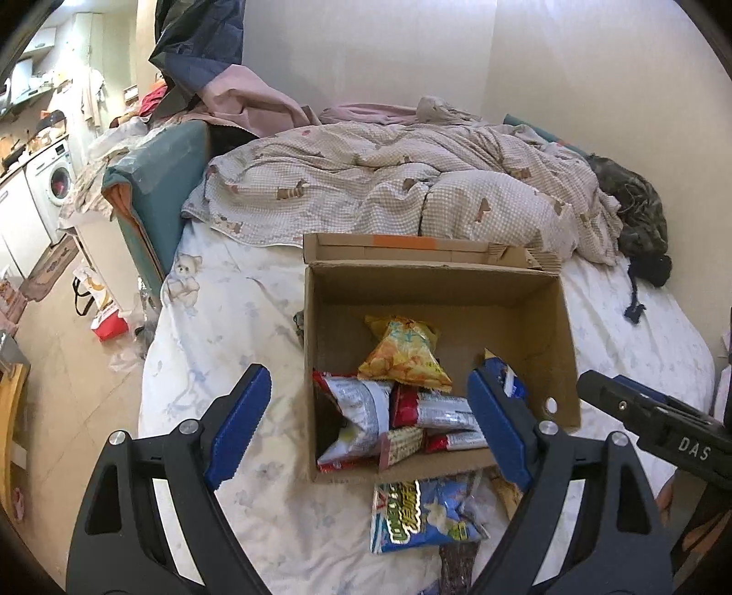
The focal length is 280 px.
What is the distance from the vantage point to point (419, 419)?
258mm

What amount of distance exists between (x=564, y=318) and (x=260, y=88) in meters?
1.004

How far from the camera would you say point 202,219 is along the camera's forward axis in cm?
52.4

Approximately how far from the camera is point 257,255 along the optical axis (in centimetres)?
48.5

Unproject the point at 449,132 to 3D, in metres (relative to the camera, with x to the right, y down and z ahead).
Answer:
(0.228, -0.450, 0.676)

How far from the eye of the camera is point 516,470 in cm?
6.2

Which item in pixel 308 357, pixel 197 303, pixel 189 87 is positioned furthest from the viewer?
pixel 189 87

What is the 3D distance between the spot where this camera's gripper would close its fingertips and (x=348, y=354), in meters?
0.189

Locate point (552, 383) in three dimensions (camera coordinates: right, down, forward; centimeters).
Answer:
(22.3, 10.9, 27.5)

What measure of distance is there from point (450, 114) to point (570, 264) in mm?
909

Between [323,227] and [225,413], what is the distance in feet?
1.664

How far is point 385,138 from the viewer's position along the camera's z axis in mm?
634

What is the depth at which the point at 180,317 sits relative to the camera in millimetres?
363

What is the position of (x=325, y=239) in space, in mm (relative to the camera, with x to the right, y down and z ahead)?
(-64, -81, 411)

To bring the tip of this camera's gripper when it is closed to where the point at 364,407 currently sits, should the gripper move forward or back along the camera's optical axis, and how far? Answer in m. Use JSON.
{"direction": "forward", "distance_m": 0.095}

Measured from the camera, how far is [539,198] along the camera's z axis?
17.89 inches

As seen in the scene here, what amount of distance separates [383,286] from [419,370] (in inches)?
3.59

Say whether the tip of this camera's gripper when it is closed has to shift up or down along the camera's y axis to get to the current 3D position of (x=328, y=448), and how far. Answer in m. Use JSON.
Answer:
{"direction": "down", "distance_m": 0.102}

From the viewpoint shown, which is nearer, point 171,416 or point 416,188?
point 171,416

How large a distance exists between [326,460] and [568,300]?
1.718 ft

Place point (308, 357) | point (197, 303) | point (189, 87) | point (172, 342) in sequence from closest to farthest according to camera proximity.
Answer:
point (308, 357) → point (172, 342) → point (197, 303) → point (189, 87)

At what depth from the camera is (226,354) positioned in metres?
0.338

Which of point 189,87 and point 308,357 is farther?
point 189,87

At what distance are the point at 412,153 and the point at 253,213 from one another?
38.0 centimetres

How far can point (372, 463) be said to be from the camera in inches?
8.85

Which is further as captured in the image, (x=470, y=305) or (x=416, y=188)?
(x=416, y=188)

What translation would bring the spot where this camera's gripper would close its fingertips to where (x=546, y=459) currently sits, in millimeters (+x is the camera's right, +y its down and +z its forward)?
(50, 11, -74)
